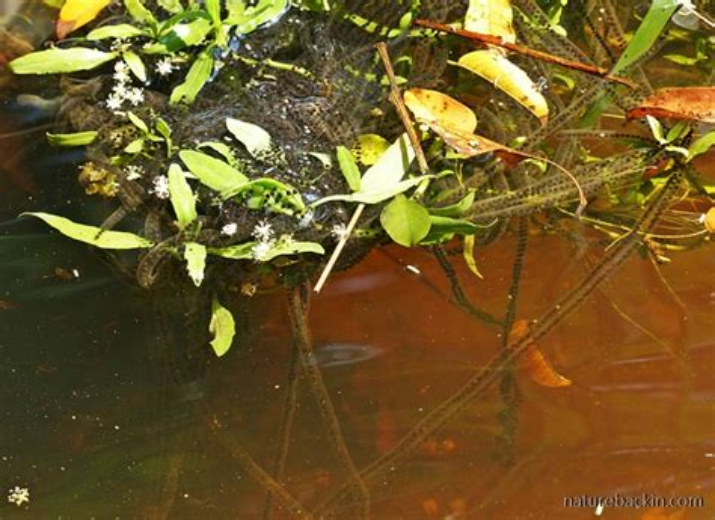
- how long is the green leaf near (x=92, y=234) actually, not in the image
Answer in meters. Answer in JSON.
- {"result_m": 0.058}
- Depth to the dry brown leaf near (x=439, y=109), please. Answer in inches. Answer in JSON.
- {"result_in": 22.6}
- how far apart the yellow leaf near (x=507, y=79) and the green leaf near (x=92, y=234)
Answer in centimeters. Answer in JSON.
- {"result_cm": 19.7}
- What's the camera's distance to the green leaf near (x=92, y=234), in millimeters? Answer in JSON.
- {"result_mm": 562}
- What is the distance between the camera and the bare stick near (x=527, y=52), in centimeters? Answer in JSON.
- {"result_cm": 58.8}
